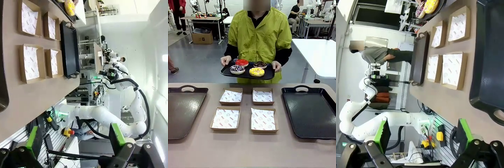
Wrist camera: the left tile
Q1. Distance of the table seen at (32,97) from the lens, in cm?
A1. The depth is 48.2 centimetres.

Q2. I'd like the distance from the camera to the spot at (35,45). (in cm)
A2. Estimated at 47.9 centimetres.

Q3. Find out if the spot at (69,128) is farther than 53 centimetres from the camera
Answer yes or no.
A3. yes

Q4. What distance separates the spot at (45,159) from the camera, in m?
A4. Maybe 0.748 metres.

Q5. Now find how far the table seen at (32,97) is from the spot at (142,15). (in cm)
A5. Close to 425.8 centimetres.

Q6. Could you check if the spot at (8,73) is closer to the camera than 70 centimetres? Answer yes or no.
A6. yes

